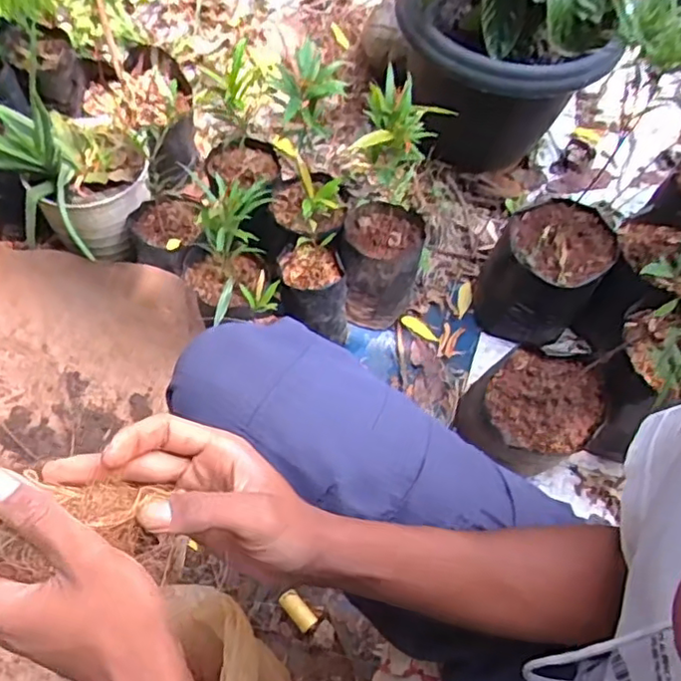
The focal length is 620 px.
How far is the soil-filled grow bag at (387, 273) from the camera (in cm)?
92.7
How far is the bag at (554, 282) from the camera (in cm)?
91.6
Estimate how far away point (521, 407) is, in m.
0.778
